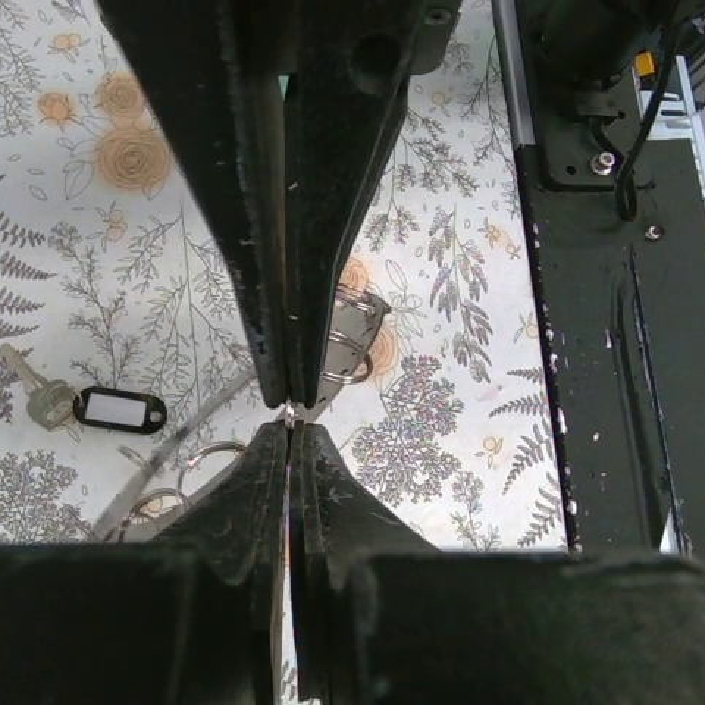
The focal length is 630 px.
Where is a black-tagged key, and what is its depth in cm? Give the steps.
Position in the image: (115, 410)
Edge pixels: (76, 404), (166, 417)
Apparent size = sqrt((166 - 76)^2 + (417 - 404)^2) = 91 px
Real size ≈ 4.7 cm
Distance = focal length * real size / apparent size = 630 * 4.7 / 91 = 32.5 cm
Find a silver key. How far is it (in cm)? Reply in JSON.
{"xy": [50, 395], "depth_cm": 33.3}
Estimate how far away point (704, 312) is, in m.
0.38
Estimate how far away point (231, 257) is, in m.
0.12
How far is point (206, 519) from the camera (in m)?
0.09
